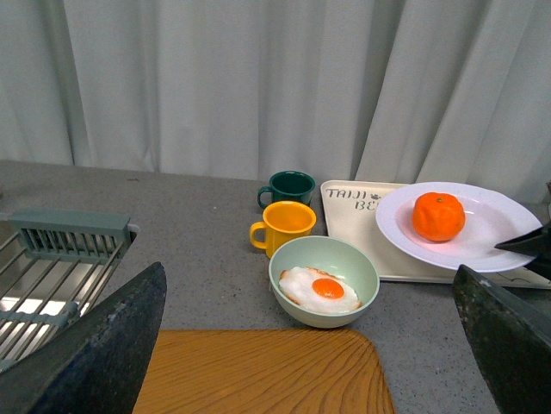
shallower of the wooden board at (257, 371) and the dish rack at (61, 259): the wooden board
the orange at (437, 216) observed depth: 20.0 inches
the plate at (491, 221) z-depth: 21.7 inches
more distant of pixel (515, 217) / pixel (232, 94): pixel (232, 94)
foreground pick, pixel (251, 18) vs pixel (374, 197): pixel (251, 18)
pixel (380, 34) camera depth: 22.2 inches
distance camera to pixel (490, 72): 22.0 inches
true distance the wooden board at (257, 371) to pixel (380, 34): 21.2 inches
